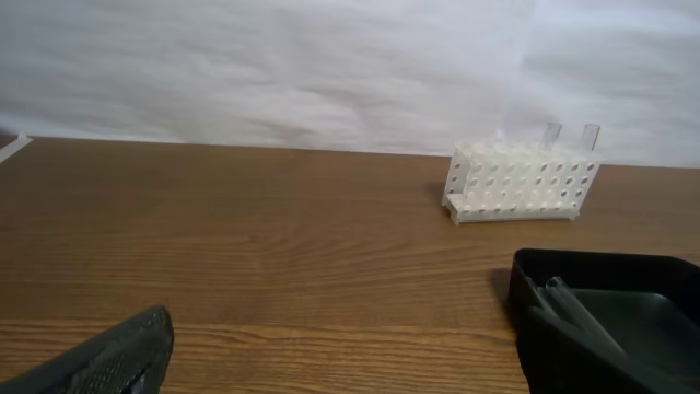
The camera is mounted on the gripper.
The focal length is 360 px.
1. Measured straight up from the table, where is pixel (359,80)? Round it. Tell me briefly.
Measured up from the table, pixel (359,80) is at 12 cm.
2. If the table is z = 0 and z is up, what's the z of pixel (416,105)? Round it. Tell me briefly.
Measured up from the table, pixel (416,105) is at 9 cm.
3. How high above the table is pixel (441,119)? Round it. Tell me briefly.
Measured up from the table, pixel (441,119) is at 7 cm.
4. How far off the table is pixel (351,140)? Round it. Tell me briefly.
Pixel (351,140) is 2 cm above the table.
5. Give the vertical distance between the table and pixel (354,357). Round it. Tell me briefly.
Relative to the table, the height of pixel (354,357) is 0 cm.
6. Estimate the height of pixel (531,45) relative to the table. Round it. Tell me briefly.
Pixel (531,45) is 19 cm above the table.
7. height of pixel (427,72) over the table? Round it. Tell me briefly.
Relative to the table, the height of pixel (427,72) is 14 cm.
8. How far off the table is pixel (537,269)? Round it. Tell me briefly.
Measured up from the table, pixel (537,269) is at 3 cm.
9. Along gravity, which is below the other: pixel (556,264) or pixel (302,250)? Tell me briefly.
Of pixel (556,264) and pixel (302,250), pixel (302,250) is lower.
